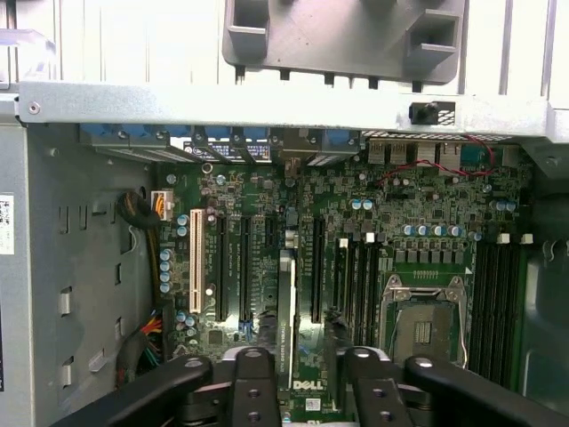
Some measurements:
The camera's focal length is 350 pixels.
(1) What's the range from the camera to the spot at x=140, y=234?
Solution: 26.3 cm
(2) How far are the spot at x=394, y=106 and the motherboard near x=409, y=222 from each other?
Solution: 17.4 cm
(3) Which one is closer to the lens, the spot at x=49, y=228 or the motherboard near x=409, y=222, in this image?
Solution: the spot at x=49, y=228
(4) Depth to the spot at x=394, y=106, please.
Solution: 14.7 cm
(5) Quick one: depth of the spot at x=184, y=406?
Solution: 8.9 cm
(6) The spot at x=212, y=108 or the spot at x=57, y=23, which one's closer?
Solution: the spot at x=212, y=108
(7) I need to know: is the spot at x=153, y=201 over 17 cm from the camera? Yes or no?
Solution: yes
